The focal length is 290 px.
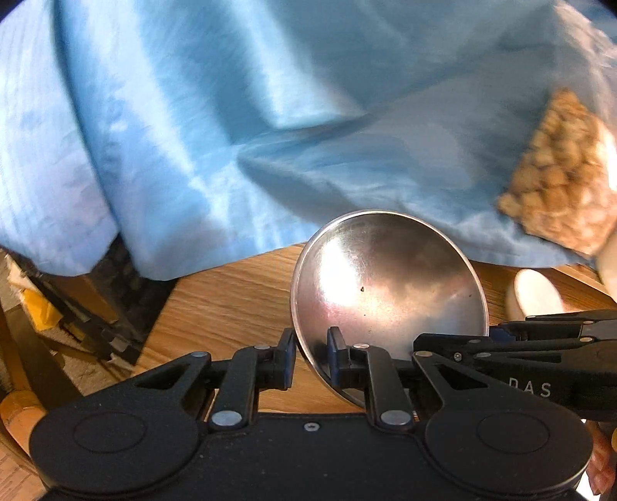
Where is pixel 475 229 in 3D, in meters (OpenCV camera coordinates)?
(0.151, -0.032, 0.232)

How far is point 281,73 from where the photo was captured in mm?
177

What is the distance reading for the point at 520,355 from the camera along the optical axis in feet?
0.324

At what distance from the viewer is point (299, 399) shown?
0.194 meters

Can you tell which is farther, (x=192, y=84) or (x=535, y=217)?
(x=535, y=217)

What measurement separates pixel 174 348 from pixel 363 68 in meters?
0.269

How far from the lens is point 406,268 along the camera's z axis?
18.1cm

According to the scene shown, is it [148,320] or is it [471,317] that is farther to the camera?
[148,320]

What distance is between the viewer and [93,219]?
116mm

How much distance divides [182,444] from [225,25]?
0.188 meters

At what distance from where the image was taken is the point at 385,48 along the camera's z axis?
0.170 meters

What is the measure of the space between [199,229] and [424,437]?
22.5 cm

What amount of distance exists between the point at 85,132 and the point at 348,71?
194mm

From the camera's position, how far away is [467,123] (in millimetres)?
241

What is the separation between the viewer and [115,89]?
0.093 metres

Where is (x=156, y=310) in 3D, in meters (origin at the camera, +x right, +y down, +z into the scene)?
(-0.137, 0.042, 0.227)

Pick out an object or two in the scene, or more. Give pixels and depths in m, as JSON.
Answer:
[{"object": "steel bowl", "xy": [390, 285], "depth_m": 0.177}]

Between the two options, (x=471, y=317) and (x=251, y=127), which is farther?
(x=251, y=127)
